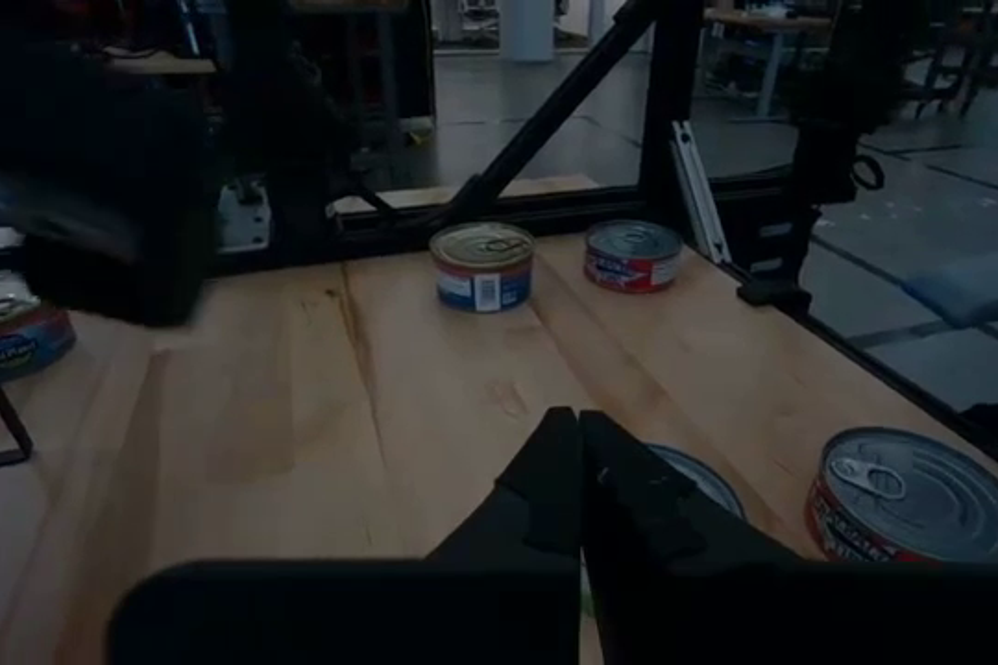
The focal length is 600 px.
Toward which side of the frame must the silver lid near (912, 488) be moved to get to the red-labelled tin near (632, 248)? Say left or right. left
compared to the silver lid, is the red-labelled tin near (632, 248) closer to or farther from the camera? farther
Is the width of the blue-and-red labelled tin near (481, 252) over 40 mm? (Y/N) Y
Would a finger opening of 51 mm be too small for the red-labelled tin near (632, 248)? (Y/N) Y
